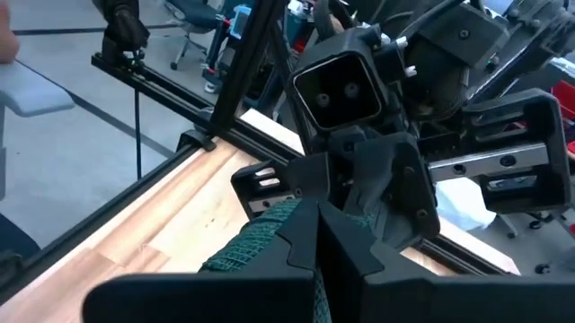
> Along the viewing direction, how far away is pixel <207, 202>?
It's about 42.3 centimeters away.
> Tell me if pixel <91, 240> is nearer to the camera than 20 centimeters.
no
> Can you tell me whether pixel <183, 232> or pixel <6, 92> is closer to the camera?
Pixel <183, 232>.
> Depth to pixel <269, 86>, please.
It's about 221.4 centimeters away.
